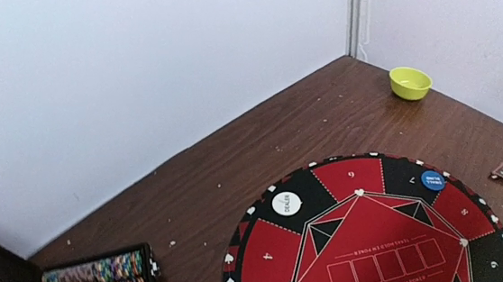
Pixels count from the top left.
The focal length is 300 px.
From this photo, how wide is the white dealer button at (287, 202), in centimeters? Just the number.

4.6

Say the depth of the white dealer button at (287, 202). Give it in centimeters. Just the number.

50.0

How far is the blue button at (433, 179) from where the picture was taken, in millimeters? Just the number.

495

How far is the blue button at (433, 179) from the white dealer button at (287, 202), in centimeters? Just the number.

27.9

